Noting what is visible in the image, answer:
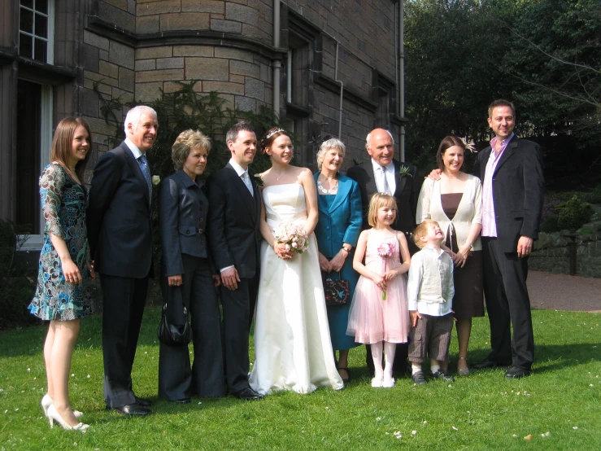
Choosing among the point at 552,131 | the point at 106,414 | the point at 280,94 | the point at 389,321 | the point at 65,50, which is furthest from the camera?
the point at 552,131

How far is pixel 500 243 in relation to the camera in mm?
6191

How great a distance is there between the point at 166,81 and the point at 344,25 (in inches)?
266

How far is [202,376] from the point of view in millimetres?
5379

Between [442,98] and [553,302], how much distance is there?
2143 centimetres

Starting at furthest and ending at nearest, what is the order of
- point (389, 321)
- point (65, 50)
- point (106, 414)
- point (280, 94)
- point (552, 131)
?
point (552, 131) → point (280, 94) → point (65, 50) → point (389, 321) → point (106, 414)

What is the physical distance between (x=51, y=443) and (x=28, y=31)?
699 cm

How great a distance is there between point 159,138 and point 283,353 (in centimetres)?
550

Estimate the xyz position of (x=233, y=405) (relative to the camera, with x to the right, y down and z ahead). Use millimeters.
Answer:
(-495, 1338, 5051)

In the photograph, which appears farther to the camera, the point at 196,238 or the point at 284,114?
the point at 284,114

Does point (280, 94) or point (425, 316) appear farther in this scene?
point (280, 94)

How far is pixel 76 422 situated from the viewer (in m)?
4.45

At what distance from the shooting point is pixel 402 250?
6133mm

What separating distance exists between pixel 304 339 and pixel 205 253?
1.12 metres

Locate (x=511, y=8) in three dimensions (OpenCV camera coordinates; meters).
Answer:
(9.74, -9.98, 31.31)

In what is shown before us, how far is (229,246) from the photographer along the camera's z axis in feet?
18.0

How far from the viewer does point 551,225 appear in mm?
22359

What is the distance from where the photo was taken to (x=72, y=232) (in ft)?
14.8

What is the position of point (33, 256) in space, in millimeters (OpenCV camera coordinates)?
(-3552, 406, 9055)

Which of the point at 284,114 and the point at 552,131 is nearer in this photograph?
the point at 284,114

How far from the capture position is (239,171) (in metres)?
5.61

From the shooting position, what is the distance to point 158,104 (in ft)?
34.0

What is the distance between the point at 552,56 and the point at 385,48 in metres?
9.45
